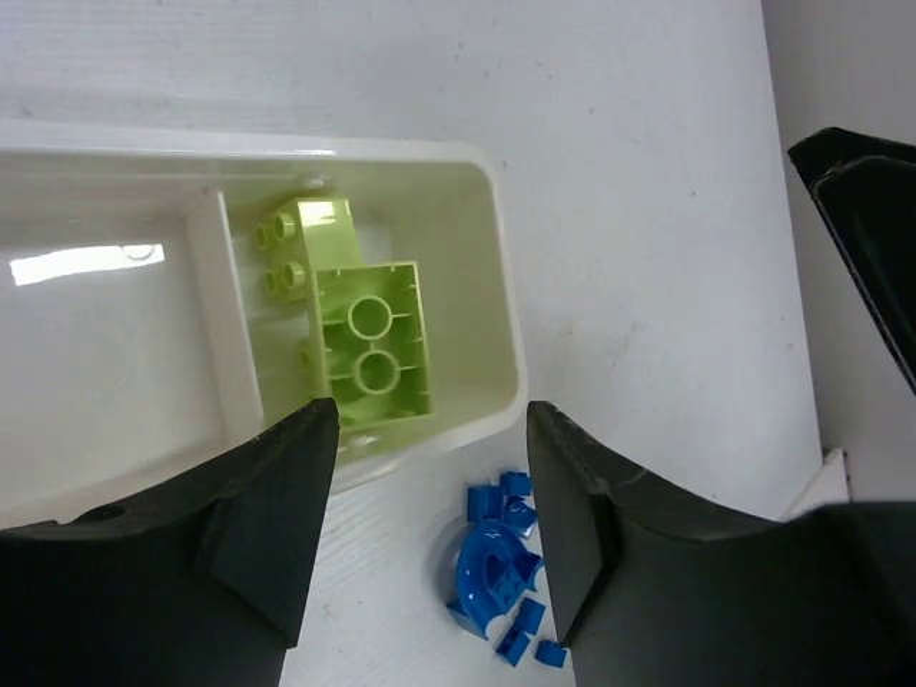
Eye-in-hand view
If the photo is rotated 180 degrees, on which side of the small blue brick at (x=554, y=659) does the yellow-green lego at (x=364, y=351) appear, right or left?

right

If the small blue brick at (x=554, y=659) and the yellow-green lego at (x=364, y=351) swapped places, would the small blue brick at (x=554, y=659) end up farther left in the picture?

yes

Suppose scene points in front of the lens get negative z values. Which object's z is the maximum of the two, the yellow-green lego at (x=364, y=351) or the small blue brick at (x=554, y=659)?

the yellow-green lego

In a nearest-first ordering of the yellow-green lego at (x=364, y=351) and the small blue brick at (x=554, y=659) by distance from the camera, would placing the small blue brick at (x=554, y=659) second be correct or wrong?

correct

